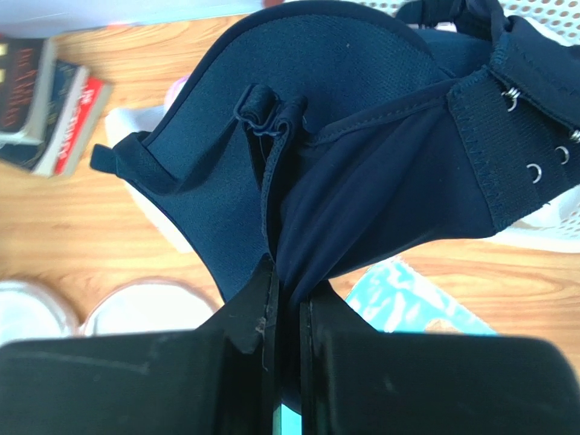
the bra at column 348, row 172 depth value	0.106 m.
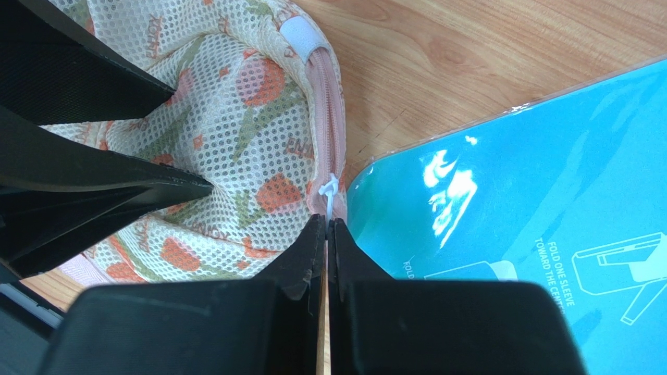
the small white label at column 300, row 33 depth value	0.151 m.
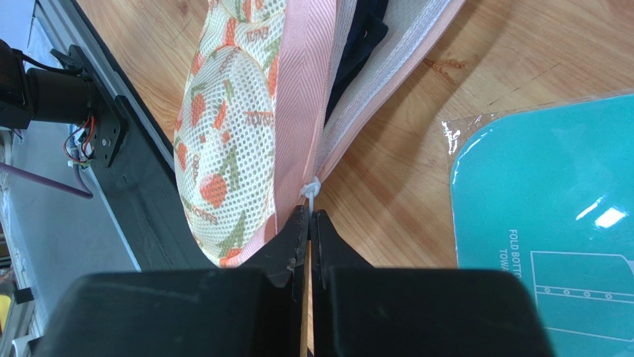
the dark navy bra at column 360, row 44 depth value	0.162 m.
